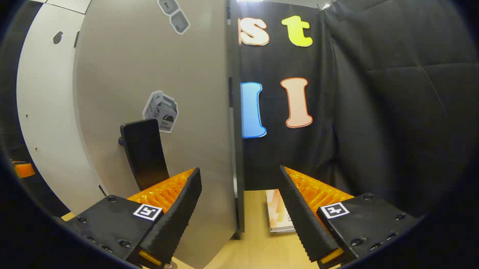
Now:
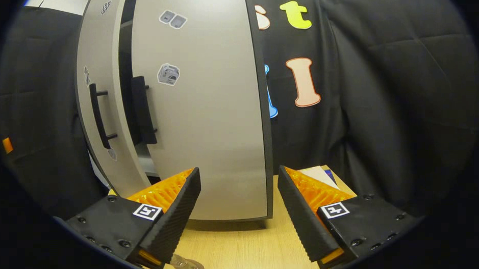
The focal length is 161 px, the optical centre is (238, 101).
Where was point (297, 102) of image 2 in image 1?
[288, 123]
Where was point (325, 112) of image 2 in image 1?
[316, 134]
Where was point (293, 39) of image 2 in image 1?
[291, 58]
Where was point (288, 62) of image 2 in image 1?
[283, 82]
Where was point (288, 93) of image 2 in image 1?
[279, 113]
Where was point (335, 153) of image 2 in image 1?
[322, 174]
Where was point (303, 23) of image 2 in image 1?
[304, 40]
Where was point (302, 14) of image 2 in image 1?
[304, 30]
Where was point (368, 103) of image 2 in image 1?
[360, 129]
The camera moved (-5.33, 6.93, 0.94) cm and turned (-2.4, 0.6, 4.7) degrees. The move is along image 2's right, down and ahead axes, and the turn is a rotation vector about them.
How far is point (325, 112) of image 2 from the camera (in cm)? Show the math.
Match in image 1: (316, 134)
Lens distortion: too large to triangulate
Depth ~ 87.8 cm
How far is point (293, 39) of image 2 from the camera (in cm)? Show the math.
Match in image 1: (291, 58)
Lens distortion: too large to triangulate
Depth ~ 88.7 cm
